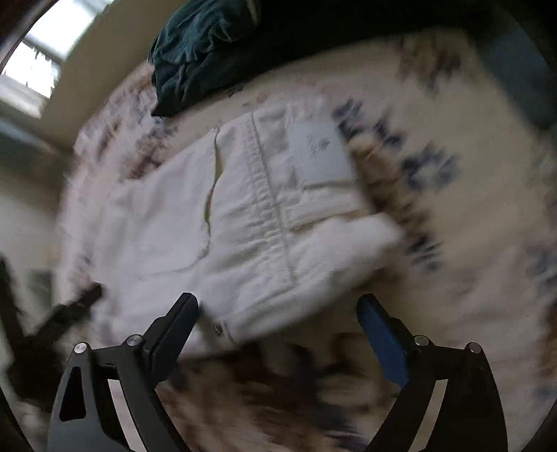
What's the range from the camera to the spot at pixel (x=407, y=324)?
0.178 metres
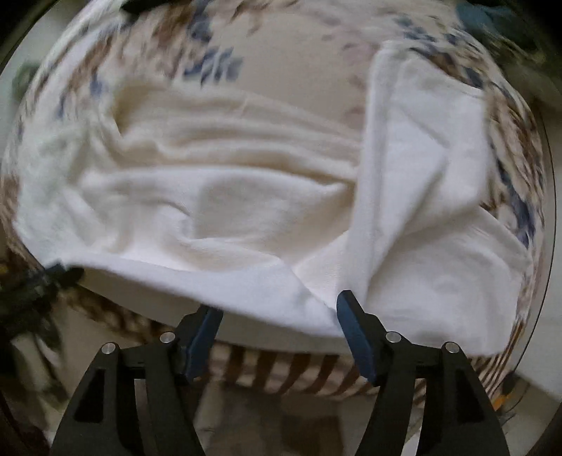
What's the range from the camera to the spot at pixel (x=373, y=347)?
0.068 metres
